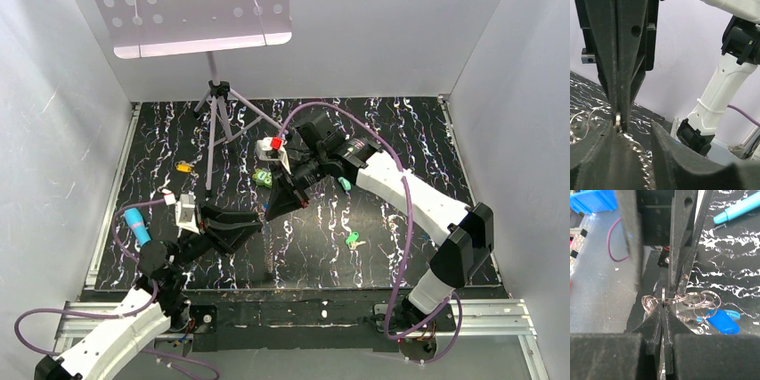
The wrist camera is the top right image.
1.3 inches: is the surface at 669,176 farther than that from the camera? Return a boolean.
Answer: true
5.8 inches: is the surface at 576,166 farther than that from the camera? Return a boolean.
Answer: false
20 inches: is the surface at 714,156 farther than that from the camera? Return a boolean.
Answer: true
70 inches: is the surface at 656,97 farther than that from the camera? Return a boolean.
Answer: false
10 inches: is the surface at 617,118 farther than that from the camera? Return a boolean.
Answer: false
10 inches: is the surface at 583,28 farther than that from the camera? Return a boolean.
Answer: false
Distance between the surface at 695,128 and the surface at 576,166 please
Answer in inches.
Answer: about 18.5 inches
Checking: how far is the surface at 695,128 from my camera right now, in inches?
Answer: about 20.3 inches
